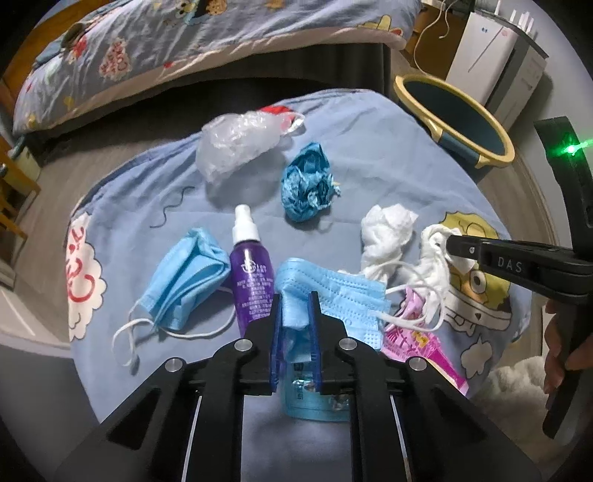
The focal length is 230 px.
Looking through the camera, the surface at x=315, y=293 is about 11.6 centimetres away.
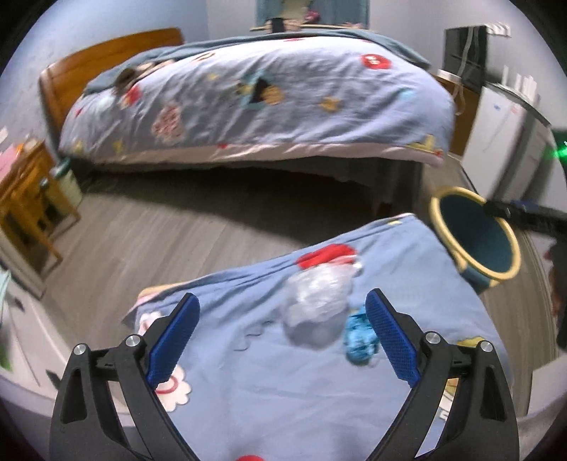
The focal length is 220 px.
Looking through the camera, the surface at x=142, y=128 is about 62.0 centimetres away.
